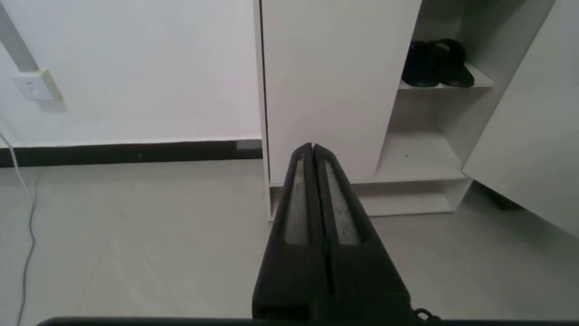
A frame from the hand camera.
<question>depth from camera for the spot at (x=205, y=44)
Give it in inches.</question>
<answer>30.0 in</answer>
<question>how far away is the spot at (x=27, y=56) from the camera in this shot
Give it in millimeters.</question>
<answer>748 mm</answer>
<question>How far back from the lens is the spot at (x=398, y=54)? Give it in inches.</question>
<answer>20.7 in</answer>
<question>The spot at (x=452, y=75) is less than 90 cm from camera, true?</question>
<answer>yes</answer>
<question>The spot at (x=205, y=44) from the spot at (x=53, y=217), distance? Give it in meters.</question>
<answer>0.647 m</answer>
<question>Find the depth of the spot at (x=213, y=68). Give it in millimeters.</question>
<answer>804 mm</answer>
